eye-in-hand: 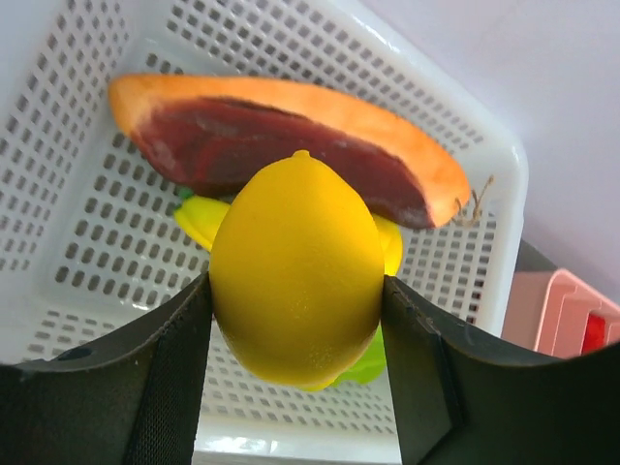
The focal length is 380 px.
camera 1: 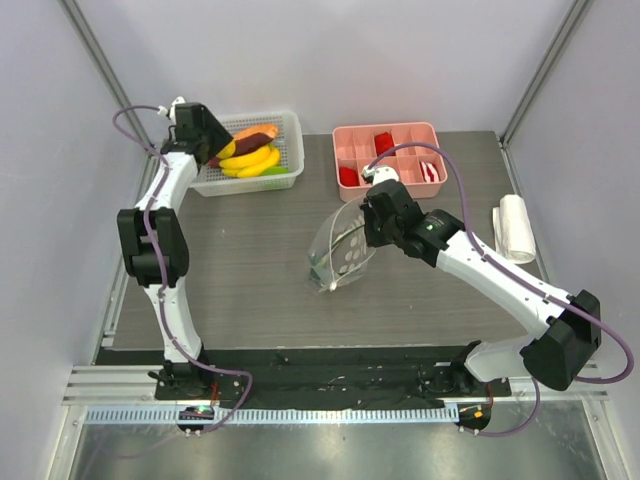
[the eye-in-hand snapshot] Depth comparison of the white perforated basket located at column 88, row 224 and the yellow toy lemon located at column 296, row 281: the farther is the white perforated basket.
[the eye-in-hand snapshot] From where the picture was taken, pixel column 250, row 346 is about 0.127 m away.
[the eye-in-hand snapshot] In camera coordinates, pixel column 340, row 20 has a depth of 0.233 m.
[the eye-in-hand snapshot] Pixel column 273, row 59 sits 0.270 m from the camera.
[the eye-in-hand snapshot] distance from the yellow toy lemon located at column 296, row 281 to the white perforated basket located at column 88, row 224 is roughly 0.190 m
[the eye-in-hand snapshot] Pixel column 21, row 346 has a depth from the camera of 0.190 m.
